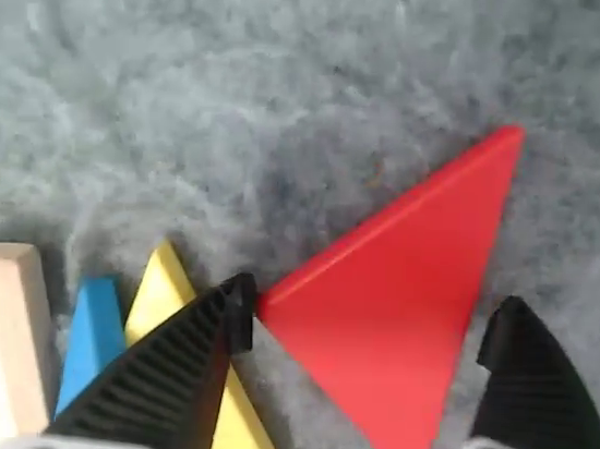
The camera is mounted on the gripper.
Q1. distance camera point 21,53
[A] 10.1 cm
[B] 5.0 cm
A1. A

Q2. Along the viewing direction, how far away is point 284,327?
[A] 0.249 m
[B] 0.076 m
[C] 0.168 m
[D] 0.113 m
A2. D

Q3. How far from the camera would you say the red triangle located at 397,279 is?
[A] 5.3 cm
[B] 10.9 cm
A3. B

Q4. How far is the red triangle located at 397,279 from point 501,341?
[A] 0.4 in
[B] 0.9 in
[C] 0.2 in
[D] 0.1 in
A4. B

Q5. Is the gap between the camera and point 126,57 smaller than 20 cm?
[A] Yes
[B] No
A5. A

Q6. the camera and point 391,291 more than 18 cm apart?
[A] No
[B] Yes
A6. A

